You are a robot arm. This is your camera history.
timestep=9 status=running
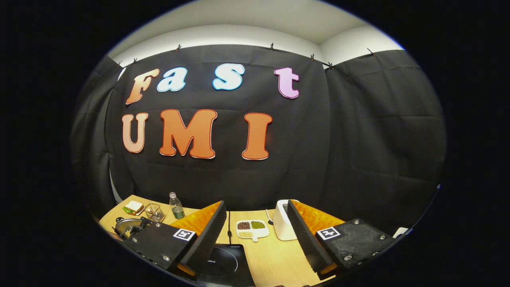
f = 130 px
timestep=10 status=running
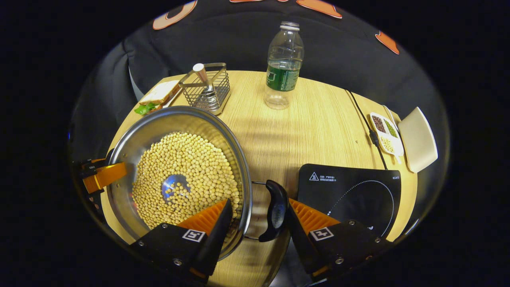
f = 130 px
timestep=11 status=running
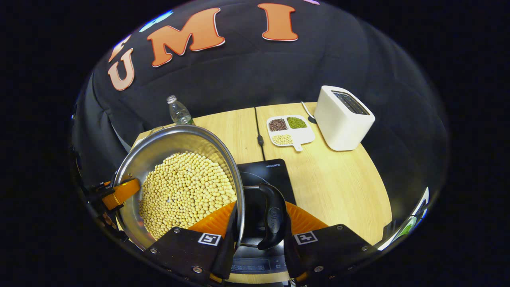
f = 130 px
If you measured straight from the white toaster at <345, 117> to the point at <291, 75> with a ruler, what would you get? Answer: Approx. 36.5 cm.
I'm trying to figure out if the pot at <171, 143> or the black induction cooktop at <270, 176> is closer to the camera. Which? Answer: The pot.
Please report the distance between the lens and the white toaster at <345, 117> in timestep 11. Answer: Approx. 27.7 cm.
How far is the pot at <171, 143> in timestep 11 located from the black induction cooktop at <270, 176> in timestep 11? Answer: Approx. 23.9 cm.
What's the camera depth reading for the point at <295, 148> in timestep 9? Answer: Approx. 73.8 cm.
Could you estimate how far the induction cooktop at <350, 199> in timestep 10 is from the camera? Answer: Approx. 13.7 cm.
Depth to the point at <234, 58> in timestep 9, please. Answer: Approx. 60.5 cm.
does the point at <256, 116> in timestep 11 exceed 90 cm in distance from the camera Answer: Nope.
